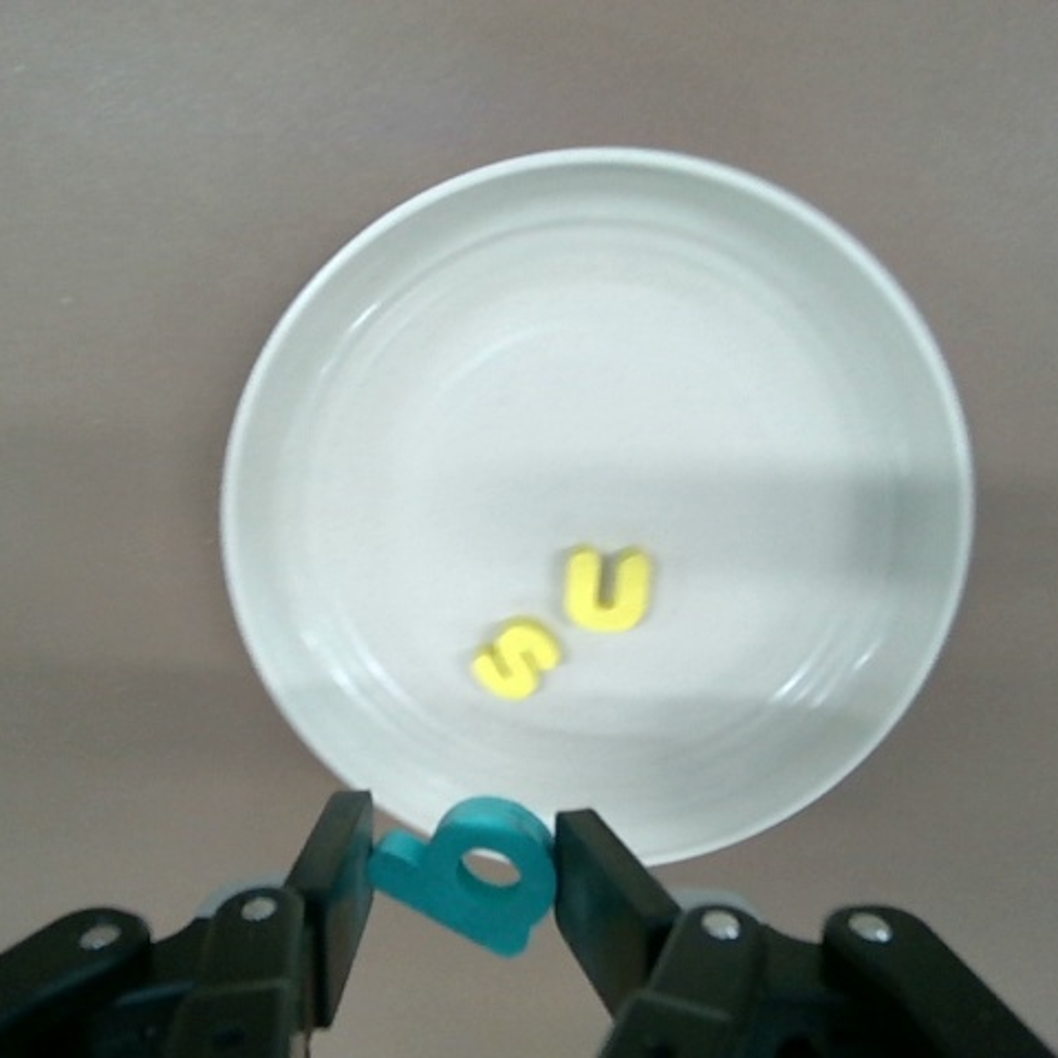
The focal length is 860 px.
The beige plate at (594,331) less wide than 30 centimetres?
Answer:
yes
